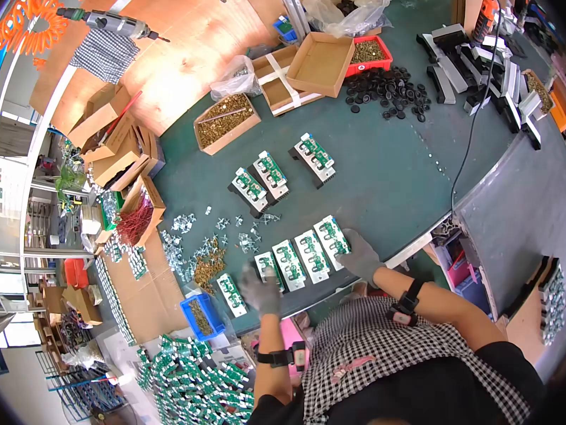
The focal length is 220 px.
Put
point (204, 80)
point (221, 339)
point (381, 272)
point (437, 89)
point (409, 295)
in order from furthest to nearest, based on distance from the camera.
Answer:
point (204, 80) > point (221, 339) > point (437, 89) > point (381, 272) > point (409, 295)

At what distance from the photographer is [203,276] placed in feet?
2.119

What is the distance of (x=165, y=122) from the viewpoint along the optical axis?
2.554 ft

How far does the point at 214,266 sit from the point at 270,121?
0.480 meters

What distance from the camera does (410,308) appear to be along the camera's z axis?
326 millimetres

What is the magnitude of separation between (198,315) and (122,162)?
0.590m

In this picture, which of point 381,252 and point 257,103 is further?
point 257,103

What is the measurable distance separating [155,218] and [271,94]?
1.805 feet

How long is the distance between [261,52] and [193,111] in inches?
14.09

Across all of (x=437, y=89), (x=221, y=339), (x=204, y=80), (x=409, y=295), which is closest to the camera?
(x=409, y=295)

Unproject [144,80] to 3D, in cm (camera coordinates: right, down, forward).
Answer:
(-52.5, -50.0, 59.3)

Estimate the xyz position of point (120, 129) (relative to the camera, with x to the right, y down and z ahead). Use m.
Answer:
(-0.548, -0.276, 0.545)

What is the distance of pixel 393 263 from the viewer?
52.1 centimetres

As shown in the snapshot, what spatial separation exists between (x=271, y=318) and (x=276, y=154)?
432 millimetres

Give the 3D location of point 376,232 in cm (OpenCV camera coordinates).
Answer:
(23.5, 5.3, 51.4)

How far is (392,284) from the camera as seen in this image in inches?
14.19

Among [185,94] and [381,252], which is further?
[185,94]

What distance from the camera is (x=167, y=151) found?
2.563 ft

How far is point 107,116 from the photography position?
19.80 inches

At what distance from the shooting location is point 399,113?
49.9cm

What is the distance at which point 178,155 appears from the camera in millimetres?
745

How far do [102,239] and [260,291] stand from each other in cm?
95.2

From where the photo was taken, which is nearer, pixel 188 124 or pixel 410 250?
pixel 410 250
